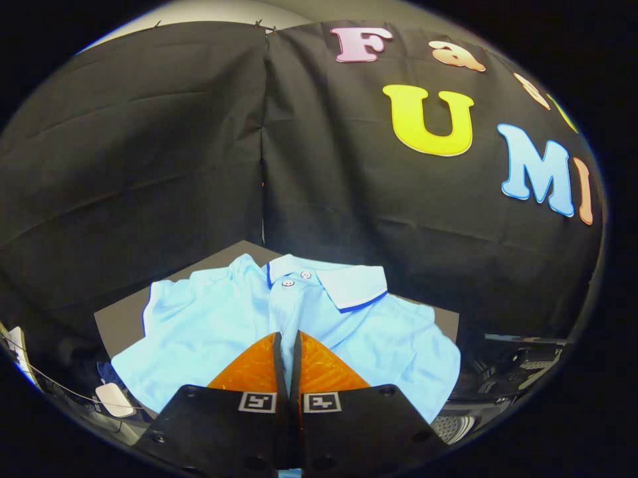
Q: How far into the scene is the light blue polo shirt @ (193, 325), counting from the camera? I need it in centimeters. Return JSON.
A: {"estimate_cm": 17.0}
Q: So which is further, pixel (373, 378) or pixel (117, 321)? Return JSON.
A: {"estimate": "pixel (117, 321)"}
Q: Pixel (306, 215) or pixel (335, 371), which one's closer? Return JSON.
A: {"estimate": "pixel (335, 371)"}
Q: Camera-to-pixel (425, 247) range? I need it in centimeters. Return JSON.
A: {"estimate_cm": 71.7}
